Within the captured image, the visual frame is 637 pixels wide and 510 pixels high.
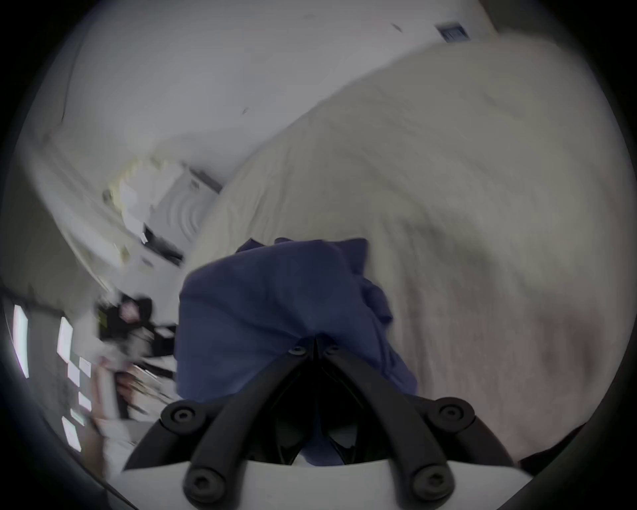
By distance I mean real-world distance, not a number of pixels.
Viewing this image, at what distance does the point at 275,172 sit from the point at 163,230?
0.99 metres

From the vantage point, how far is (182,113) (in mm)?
806

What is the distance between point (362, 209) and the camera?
0.491ft

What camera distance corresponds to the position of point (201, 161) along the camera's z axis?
3.799 feet

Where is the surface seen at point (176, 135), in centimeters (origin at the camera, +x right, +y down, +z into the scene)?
(-105.0, -88.2, 93.8)

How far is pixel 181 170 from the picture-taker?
1.03m

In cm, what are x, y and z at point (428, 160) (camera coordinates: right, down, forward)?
(9.2, -7.9, 12.8)

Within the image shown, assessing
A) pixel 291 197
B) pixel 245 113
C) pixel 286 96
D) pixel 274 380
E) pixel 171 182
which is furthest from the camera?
pixel 171 182

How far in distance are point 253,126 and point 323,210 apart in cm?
116.7

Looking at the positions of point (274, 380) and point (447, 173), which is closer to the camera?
point (274, 380)

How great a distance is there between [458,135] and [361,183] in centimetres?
10.7

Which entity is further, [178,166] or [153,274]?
[178,166]

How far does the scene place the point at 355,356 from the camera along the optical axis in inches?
3.09

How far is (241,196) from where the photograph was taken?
1.343ft

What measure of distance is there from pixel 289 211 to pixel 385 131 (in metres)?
0.15

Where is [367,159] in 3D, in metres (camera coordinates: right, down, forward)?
(0.051, -0.100, 0.177)

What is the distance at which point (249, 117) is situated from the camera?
906 mm

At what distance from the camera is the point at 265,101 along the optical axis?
825 mm

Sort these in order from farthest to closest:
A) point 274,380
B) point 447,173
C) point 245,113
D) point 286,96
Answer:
point 245,113
point 286,96
point 447,173
point 274,380

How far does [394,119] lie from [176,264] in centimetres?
128.2

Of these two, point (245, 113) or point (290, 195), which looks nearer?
point (290, 195)

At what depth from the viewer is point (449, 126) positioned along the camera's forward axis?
0.13m

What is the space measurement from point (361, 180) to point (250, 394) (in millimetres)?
177
